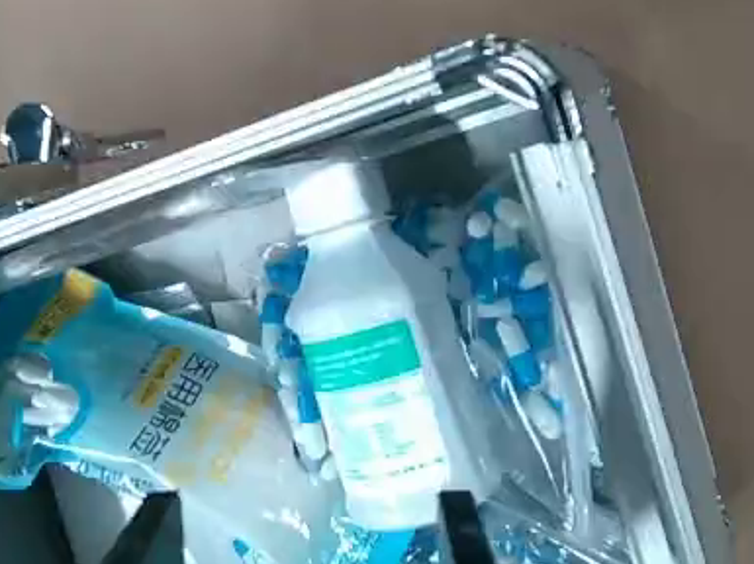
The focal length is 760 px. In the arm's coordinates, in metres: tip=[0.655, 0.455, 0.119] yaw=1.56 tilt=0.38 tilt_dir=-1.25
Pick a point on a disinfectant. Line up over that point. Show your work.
Disinfectant: at (363, 371)
Where the gripper would land: (388, 421)
Error right in the picture ≈ -0.008 m
Error up in the picture ≈ 0.012 m
Picture right, in the arm's axes = (cos(yaw), sin(yaw)) = (cos(1.56), sin(1.56)) = (0.011, 1.000)
Picture up, in the arm's axes = (-sin(yaw), cos(yaw)) = (-1.000, 0.011)
Move = error right · picture right + error up · picture up = -0.008 · (0.011, 1.000) + 0.012 · (-1.000, 0.011) = (-0.012, -0.008) m
New position = tip + move = (0.655, 0.455) + (-0.012, -0.008) = (0.643, 0.447) m
Distance to move = √((-0.012)² + (-0.008)²) = 0.014 m
Lined up before moving (within 0.02 m)? 0.014 < 0.02, so yes
